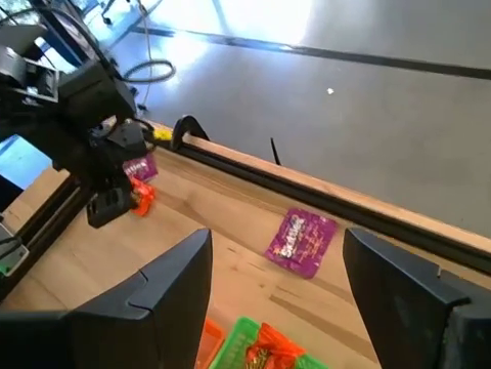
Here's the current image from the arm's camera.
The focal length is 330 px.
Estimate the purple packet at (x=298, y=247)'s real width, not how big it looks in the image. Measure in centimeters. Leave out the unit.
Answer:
7.0
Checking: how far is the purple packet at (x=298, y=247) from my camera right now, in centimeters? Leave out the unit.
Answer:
44.3
